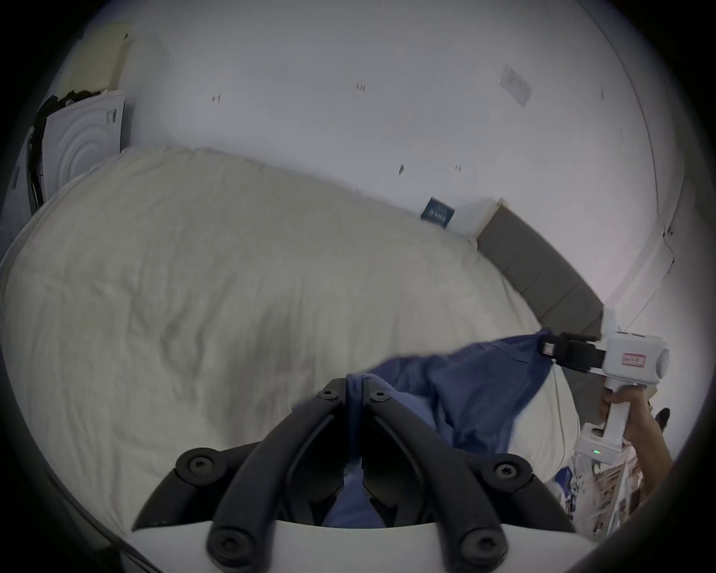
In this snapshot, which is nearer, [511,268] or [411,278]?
[411,278]

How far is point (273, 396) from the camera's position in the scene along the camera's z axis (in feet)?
0.74

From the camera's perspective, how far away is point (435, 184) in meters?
0.98

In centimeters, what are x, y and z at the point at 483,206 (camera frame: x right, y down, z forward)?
(74.5, -48.4, 106.7)

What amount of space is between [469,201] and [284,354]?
1.22 metres

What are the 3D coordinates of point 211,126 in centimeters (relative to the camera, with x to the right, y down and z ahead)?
(-70.4, -77.3, 65.3)

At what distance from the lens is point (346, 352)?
314 mm

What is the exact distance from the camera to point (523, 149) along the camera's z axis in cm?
79.9

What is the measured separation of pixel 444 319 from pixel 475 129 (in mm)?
995

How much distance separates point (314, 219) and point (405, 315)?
1.140 ft

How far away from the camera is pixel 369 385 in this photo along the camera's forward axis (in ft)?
0.34

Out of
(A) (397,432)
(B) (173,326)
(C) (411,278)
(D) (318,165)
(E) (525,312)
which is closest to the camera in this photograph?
(A) (397,432)

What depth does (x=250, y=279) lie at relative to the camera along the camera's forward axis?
0.33m

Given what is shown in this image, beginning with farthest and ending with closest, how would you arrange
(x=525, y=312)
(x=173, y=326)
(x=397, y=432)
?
(x=525, y=312) → (x=173, y=326) → (x=397, y=432)

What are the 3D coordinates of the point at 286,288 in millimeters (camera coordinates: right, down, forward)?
(-122, 1, 349)

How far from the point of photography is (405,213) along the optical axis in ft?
3.15

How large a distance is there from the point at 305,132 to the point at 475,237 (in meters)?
1.06

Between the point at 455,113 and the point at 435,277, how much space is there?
84.8 centimetres

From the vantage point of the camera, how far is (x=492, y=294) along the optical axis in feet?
2.25

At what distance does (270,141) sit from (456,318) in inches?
40.67

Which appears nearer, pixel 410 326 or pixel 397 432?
pixel 397 432

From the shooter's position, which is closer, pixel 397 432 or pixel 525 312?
pixel 397 432

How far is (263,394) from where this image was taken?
0.22m
